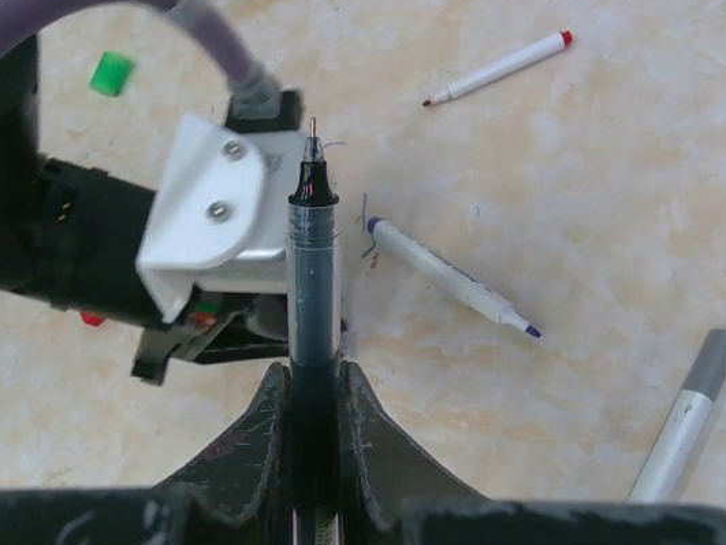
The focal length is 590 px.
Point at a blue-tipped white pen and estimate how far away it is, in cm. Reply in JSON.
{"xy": [455, 282], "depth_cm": 30.6}
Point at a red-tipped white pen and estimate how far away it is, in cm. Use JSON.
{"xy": [557, 43], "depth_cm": 32.6}
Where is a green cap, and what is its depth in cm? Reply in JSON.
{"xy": [110, 77], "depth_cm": 46.1}
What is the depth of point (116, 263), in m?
0.22
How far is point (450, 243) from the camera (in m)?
0.32
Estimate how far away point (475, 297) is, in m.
0.30
